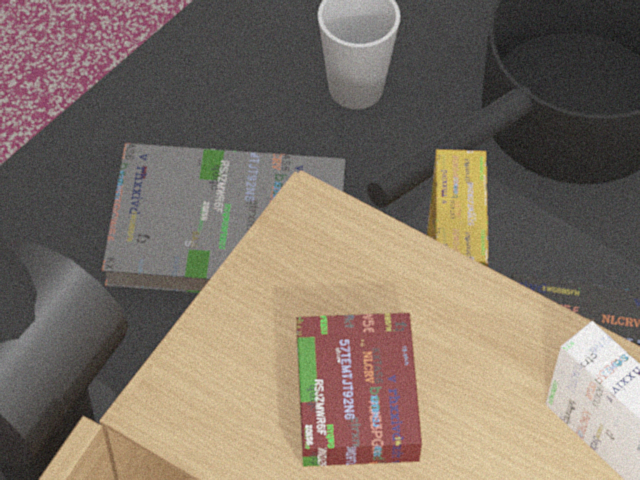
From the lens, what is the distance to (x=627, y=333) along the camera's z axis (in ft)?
4.078

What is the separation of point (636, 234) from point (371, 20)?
286mm

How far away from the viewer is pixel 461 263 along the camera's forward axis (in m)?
1.074

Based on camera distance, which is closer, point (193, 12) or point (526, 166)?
point (526, 166)

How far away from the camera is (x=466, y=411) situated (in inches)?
39.96

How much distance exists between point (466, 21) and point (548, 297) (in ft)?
1.042

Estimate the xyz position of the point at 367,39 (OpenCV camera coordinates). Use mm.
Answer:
(41, -172, 1400)

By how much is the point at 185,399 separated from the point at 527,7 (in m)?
0.555

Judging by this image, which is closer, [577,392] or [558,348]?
[577,392]

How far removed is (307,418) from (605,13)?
59.5cm

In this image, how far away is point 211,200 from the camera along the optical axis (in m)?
1.326

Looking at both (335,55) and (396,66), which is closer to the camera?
(335,55)

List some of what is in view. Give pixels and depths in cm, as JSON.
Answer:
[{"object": "box", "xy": [357, 390], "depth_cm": 99.2}]

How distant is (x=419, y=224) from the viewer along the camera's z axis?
4.406ft

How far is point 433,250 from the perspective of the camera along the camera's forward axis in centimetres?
107.9

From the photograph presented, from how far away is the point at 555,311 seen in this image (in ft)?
3.460

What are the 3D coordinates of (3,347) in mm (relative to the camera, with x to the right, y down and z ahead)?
(-199, 68, 1027)

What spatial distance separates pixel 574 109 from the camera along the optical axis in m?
1.404
